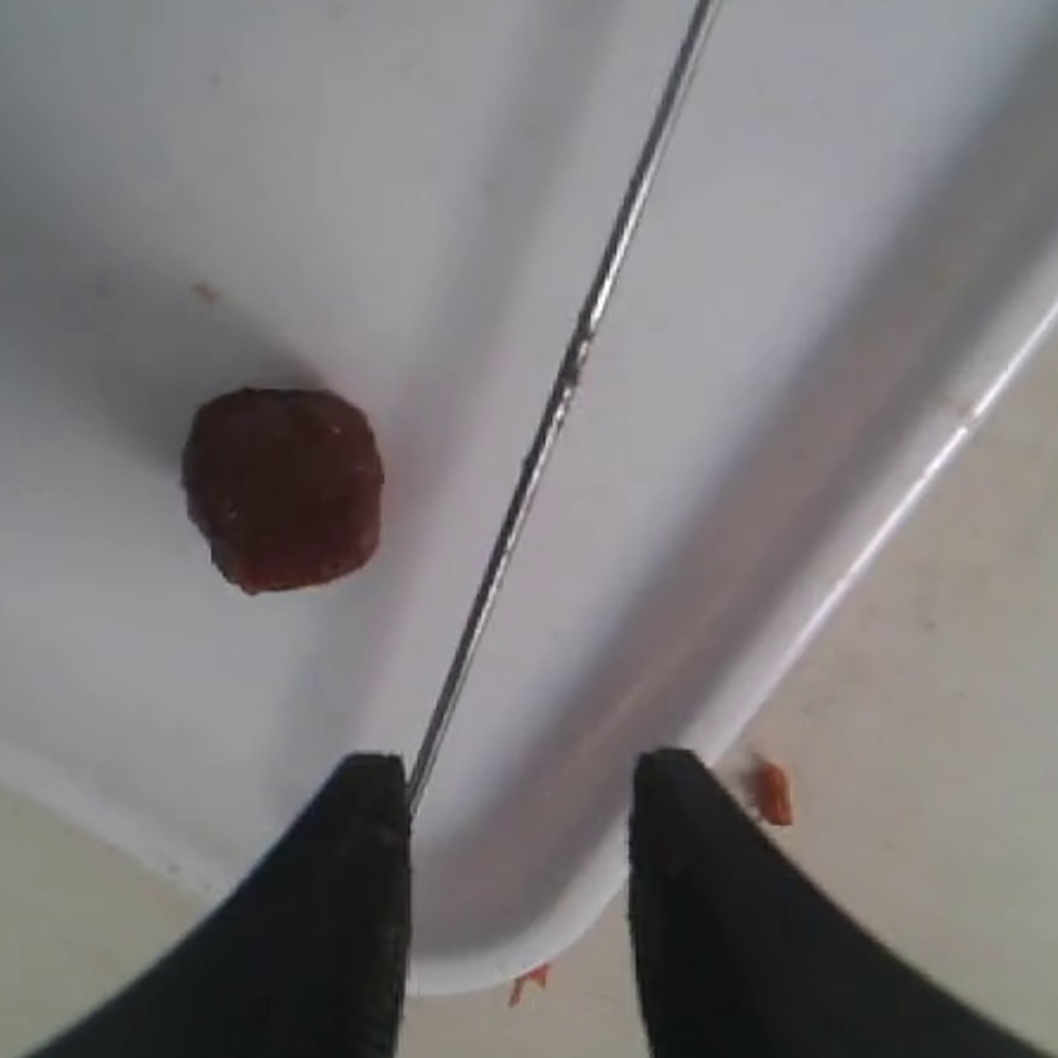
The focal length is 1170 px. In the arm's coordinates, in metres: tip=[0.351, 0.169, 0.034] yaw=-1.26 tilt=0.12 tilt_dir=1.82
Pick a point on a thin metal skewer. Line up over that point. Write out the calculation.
Thin metal skewer: at (686, 62)
Where the gripper would land: (557, 645)
Error right in the image ≈ 0.012 m
Error up in the image ≈ 0.076 m
Image right, in the arm's axes = (cos(yaw), sin(yaw)) = (cos(-1.26), sin(-1.26)) = (0.306, -0.952)
Image up, in the arm's axes = (-sin(yaw), cos(yaw)) = (0.952, 0.306)
Move = error right × image right + error up × image up = 0.012 × (0.306, -0.952) + 0.076 × (0.952, 0.306) = (0.076, 0.012) m
Target = tip + move = (0.351, 0.169) + (0.076, 0.012) = (0.427, 0.181) m
Distance to move = √(0.076² + 0.012²) = 0.077 m
Already lined up (within 0.02 m)? 0.077 ≥ 0.02, so no
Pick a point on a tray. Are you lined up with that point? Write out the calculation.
Tray: at (58, 217)
Where the gripper would land: (557, 645)
Error right in the image ≈ -0.069 m
Error up in the image ≈ 0.055 m
Image right, in the arm's axes = (cos(yaw), sin(yaw)) = (cos(-1.26), sin(-1.26)) = (0.306, -0.952)
Image up, in the arm's axes = (-sin(yaw), cos(yaw)) = (0.952, 0.306)
Move = error right × image right + error up × image up = -0.069 × (0.306, -0.952) + 0.055 × (0.952, 0.306) = (0.031, 0.083) m
Target = tip + move = (0.351, 0.169) + (0.031, 0.083) = (0.382, 0.252) m
Distance to move = √(0.031² + 0.083²) = 0.089 m
Lined up (within 0.02 m)? 0.089 ≥ 0.02, so no
